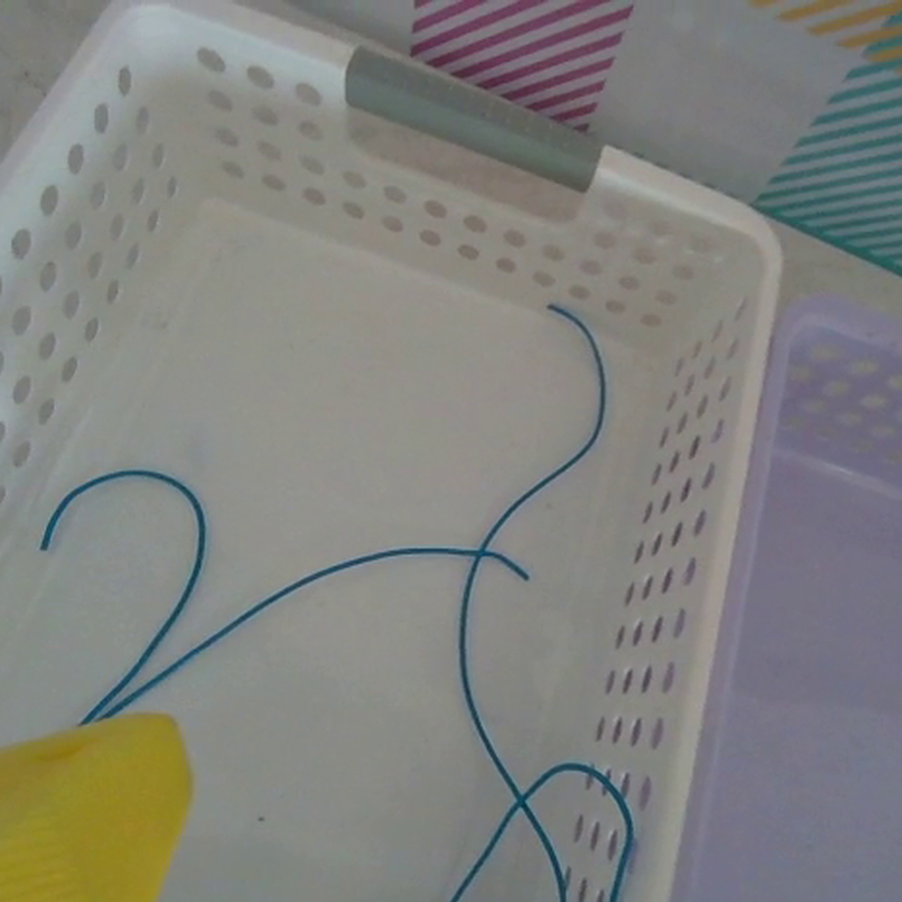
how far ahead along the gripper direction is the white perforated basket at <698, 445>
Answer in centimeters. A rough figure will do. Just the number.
16

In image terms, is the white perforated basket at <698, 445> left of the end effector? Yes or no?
No.

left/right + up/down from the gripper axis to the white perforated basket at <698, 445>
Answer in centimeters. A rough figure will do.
right 4, down 3

